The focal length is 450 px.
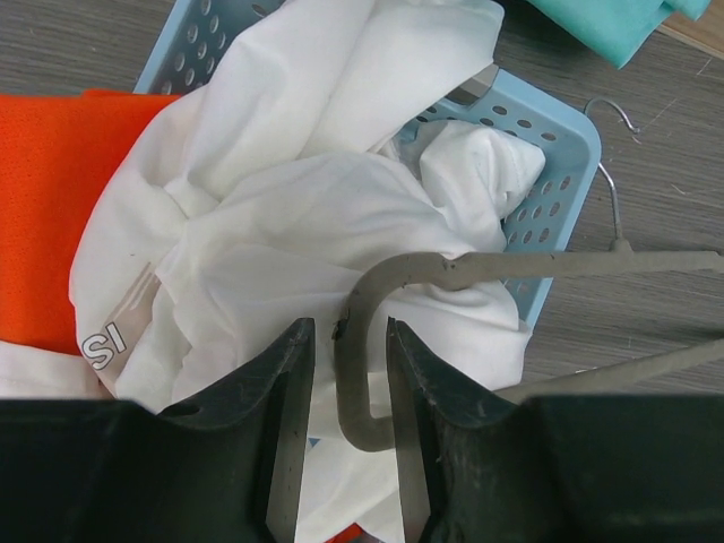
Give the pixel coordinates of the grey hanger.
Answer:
[543,267]

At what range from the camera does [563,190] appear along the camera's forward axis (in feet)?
0.747

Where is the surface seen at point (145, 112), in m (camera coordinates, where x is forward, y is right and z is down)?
(0.173, -0.083, -0.064)

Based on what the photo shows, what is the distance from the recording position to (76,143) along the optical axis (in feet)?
0.537

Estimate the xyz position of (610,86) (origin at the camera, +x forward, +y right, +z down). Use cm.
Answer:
(30.7, 17.8, -13.3)

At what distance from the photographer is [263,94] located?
7.00 inches

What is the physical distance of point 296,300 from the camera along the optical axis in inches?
5.90

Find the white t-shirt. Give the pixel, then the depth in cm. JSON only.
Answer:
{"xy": [294, 215], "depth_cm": 16.1}

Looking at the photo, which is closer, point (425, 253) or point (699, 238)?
point (425, 253)

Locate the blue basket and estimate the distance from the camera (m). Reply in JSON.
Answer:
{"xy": [560, 170], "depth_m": 0.235}

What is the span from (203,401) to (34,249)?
13.2 centimetres

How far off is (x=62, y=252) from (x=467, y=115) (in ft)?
0.663

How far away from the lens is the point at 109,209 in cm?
16.3

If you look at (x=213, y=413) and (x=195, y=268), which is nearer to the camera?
(x=213, y=413)

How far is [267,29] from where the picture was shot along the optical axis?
0.171m

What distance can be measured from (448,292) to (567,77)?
22.5 centimetres

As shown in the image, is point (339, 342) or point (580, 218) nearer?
point (339, 342)

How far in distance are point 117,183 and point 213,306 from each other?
0.063 meters

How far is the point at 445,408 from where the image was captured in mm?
74

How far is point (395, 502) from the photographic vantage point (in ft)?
0.667
